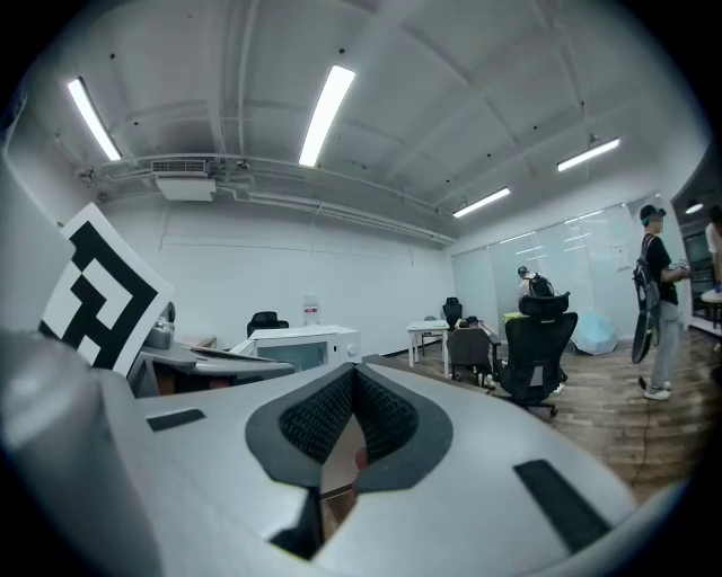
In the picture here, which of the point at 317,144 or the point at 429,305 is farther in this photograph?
the point at 429,305

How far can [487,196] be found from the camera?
2.43 meters

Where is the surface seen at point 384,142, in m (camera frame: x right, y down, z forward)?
(0.424, -2.371, 2.375)

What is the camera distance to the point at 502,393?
4.237 feet

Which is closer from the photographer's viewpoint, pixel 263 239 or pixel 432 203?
pixel 263 239

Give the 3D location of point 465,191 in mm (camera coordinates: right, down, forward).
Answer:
(2498, -2178, 3348)

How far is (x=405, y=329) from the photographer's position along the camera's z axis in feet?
11.79

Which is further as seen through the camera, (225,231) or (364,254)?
(364,254)

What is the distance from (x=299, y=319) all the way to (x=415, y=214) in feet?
11.51

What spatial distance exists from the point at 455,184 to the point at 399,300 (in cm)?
283.5

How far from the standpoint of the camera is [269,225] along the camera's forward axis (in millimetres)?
2663

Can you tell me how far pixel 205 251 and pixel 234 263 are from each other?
518 mm

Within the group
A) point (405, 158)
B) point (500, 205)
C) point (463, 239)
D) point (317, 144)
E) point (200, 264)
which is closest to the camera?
point (317, 144)

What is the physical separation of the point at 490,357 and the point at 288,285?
349.9 centimetres

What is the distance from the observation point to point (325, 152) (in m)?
2.54

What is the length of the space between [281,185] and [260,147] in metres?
0.74

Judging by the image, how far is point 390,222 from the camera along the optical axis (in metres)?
3.20

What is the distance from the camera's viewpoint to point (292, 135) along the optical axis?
6.568ft

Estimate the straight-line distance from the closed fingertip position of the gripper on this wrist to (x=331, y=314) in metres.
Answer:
2.89

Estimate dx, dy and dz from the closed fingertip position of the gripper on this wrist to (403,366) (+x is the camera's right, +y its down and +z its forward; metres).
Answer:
(0.267, 0.435, 0.819)

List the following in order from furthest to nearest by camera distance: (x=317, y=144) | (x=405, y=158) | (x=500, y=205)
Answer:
1. (x=500, y=205)
2. (x=405, y=158)
3. (x=317, y=144)

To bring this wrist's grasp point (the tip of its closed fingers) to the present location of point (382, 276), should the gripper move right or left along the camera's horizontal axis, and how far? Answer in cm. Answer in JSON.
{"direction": "right", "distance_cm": 50.8}

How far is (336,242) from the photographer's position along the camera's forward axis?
3.18 m

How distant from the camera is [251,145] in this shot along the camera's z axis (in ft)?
6.57

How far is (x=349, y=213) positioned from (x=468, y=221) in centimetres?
328.8

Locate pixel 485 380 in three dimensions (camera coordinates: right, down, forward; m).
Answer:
(1.545, 1.182, 1.639)

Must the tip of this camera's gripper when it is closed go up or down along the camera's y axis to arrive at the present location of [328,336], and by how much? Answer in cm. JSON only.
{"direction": "down", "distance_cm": 16.8}
